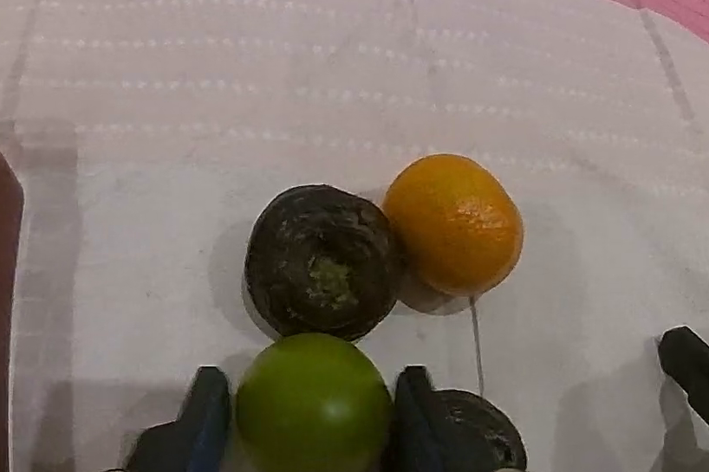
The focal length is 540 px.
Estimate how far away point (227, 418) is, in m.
0.111
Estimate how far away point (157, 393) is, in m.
0.133
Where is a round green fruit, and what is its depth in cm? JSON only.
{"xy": [315, 411], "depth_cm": 10.6}
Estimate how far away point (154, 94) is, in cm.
16.7
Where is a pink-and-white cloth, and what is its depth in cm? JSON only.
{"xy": [230, 74], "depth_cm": 17.5}
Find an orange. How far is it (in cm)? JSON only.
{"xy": [453, 225], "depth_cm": 12.7}
